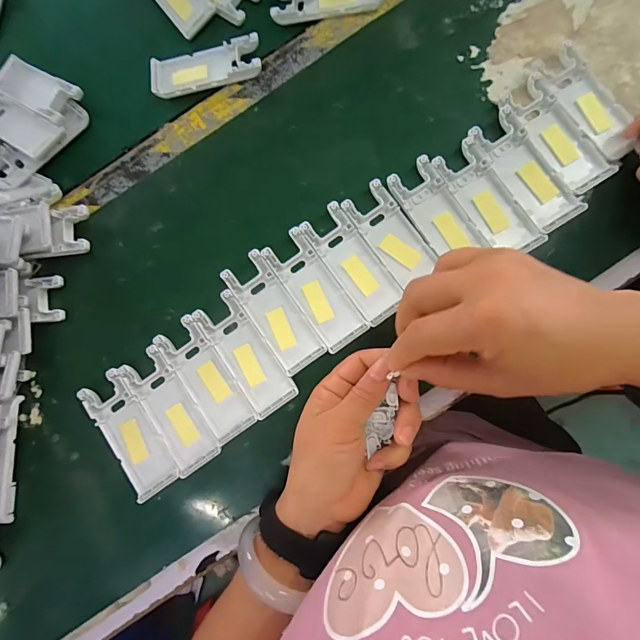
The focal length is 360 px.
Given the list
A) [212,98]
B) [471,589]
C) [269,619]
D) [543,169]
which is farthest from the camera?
[212,98]

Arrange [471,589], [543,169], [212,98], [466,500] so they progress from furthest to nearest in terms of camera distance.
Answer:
[212,98] > [543,169] > [466,500] > [471,589]

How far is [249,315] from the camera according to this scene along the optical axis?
0.31 meters

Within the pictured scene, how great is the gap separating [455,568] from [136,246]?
337mm

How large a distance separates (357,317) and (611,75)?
300mm

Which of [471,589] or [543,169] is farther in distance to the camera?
[543,169]

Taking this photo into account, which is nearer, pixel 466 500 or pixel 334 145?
pixel 466 500

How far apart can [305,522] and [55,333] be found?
0.911ft

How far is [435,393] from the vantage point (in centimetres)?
29.5

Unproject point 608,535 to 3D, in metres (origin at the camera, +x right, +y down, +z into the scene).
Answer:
(0.133, 0.099, 0.169)

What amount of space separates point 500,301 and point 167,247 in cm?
28.0

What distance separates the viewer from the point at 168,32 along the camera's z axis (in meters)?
0.35

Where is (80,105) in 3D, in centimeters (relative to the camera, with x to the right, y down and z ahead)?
(-23.0, -20.6, 34.9)

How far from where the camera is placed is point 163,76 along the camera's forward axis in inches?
13.59

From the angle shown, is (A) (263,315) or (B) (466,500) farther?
(A) (263,315)

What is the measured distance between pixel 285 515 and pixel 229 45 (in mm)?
405

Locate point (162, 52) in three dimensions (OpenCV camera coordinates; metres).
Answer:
(-0.153, -0.258, 0.350)

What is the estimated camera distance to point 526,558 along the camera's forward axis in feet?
0.56

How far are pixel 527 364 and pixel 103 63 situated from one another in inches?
17.52

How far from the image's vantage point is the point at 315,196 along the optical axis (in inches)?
12.64

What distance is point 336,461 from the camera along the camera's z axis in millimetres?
228

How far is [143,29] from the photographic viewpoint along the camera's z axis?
35.4 cm

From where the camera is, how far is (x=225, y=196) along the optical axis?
1.072 feet
